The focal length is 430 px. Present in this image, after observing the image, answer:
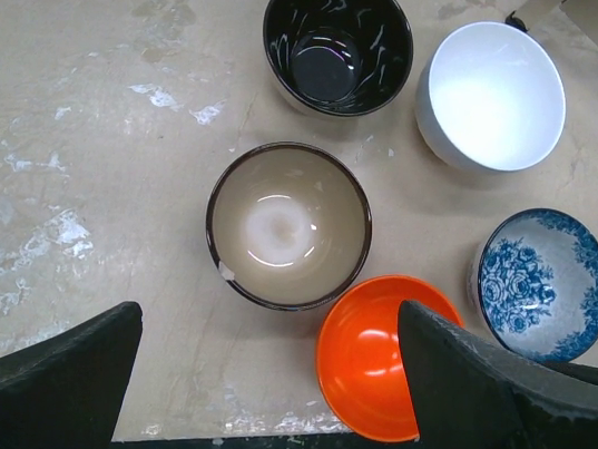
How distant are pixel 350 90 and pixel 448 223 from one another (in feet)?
0.463

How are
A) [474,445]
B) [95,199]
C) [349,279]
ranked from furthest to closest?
1. [95,199]
2. [349,279]
3. [474,445]

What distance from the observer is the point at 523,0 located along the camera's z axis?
1.404ft

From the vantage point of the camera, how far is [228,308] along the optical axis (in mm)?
329

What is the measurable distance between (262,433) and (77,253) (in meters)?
0.192

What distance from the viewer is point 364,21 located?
34.2 centimetres

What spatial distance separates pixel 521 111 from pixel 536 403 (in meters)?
0.352

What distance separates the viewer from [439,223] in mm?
377

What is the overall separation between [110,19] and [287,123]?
15.9 cm

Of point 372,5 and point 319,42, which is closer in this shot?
point 372,5

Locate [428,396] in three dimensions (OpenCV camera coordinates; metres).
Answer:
(0.034, 0.045, 0.112)

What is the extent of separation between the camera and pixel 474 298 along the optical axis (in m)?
0.334

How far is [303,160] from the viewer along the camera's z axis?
0.305m

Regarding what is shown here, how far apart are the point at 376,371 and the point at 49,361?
266 millimetres

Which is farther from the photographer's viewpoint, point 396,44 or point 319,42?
point 319,42

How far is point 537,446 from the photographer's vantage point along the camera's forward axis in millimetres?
61

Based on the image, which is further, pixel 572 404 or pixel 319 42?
pixel 319 42

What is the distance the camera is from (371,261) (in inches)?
14.13

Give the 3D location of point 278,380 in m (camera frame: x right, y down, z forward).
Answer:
(-0.016, 0.120, 0.330)

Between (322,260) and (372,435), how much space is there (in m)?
0.125

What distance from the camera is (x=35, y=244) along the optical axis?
0.305 metres

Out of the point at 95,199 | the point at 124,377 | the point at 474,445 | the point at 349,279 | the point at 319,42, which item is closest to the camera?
the point at 474,445

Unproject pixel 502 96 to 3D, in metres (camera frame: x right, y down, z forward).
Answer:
(0.171, -0.107, 0.367)
